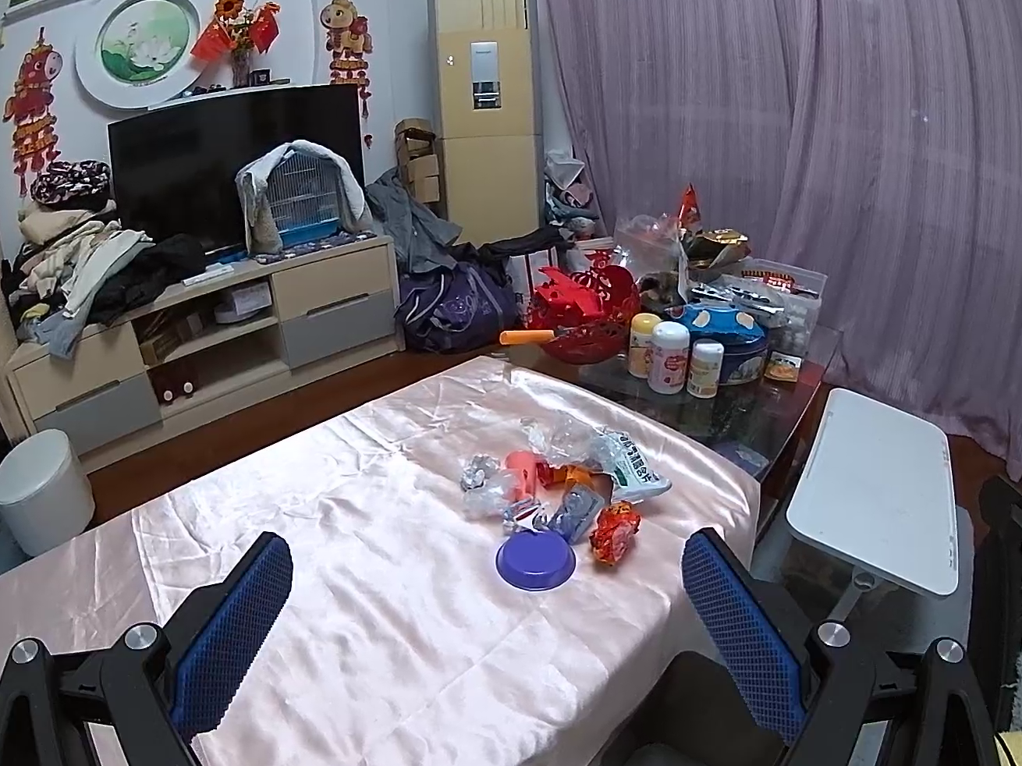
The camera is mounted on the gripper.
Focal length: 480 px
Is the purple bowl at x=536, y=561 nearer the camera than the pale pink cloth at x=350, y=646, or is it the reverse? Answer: the pale pink cloth
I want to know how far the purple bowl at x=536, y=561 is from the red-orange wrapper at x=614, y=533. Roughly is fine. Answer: 8 centimeters
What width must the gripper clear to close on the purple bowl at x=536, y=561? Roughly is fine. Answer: 8 centimeters
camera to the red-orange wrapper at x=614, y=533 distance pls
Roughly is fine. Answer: 42 centimeters
